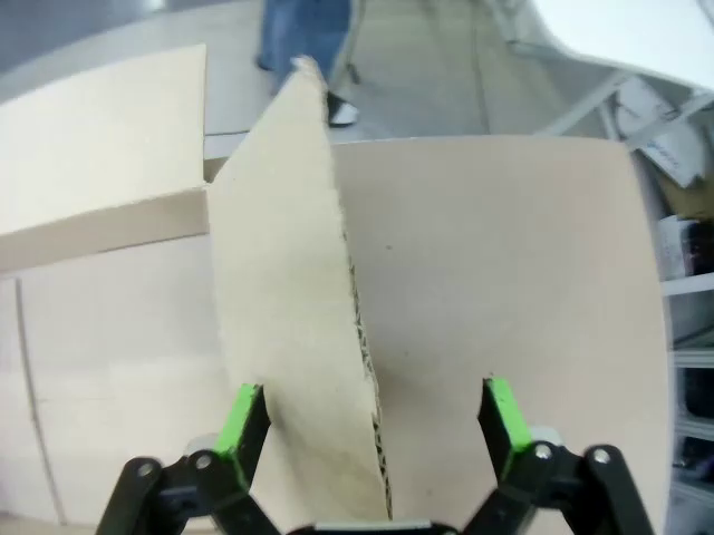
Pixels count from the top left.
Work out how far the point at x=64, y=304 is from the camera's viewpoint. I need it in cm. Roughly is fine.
The range from the camera to the point at x=64, y=304 is 31cm.
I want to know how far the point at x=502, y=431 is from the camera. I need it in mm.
The point at x=502, y=431 has a depth from the camera of 108mm.
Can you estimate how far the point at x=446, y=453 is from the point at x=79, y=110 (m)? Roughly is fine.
The direct distance between the point at x=79, y=110 and the point at x=446, y=453 works out to 0.39m.
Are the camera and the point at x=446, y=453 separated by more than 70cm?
No.
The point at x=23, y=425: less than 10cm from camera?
No.
